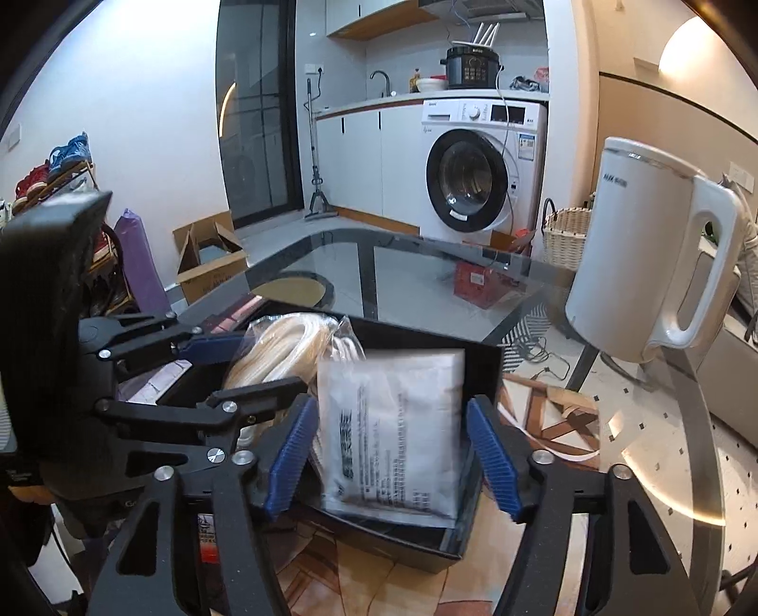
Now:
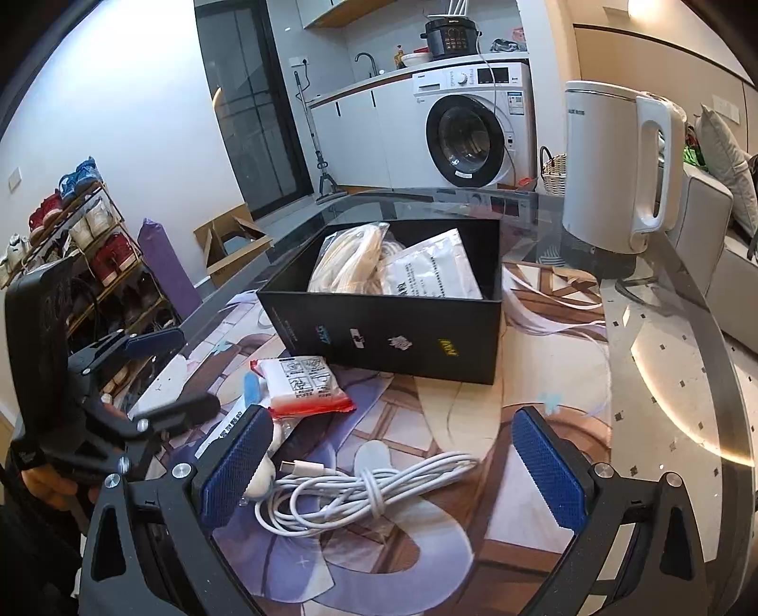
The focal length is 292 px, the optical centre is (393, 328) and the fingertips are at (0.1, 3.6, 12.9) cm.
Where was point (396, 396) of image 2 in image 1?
[312, 566]
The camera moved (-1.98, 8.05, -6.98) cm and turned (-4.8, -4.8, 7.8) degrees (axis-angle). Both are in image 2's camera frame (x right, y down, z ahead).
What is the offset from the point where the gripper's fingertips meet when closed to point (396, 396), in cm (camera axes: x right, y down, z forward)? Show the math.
Same point in image 1: (312, 566)
Lens distortion: too large to triangulate
Estimated depth ≈ 20.5 cm
Right of the camera = (x − centre x) × depth / focal length = (396 − 393) × 20.5 / 292 = 0.2 cm
Down from the camera = (y − centre y) × depth / focal length = (396 − 328) × 20.5 / 292 = 4.8 cm
Offset = (right, down, depth) − fingertips = (0.2, 4.8, 20.5) − (0.1, 3.6, 12.9) = (0.1, 1.2, 7.6) cm
Is that point where the fingertips would close? no
